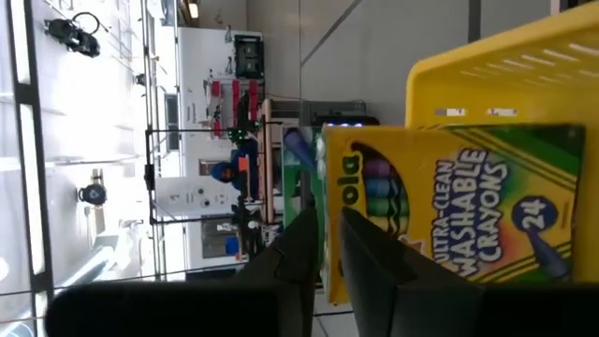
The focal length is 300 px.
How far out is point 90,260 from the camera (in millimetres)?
3226

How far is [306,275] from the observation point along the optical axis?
6.8 cm

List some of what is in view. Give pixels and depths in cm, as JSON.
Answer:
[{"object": "yellow-and-green cardboard crayon box", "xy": [449, 206], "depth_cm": 12.2}]

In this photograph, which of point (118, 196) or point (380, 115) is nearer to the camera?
point (380, 115)

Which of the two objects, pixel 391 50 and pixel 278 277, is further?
pixel 391 50

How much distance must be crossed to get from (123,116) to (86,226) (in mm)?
1460

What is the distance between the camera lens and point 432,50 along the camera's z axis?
5.861ft

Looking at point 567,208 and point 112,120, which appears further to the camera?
point 112,120

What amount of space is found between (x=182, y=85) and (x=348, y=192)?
4304mm

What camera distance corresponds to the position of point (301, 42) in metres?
4.151

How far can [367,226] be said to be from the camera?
88mm

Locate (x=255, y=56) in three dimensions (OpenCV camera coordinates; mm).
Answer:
(-647, -1608, 4247)

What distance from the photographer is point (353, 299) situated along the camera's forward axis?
3.49 inches

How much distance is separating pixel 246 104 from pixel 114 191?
184.5 cm

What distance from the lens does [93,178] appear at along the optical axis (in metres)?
3.367

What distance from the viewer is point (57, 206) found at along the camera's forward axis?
2.898m

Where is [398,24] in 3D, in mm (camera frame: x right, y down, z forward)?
(676, -1027, 2114)

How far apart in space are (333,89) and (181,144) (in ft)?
6.365
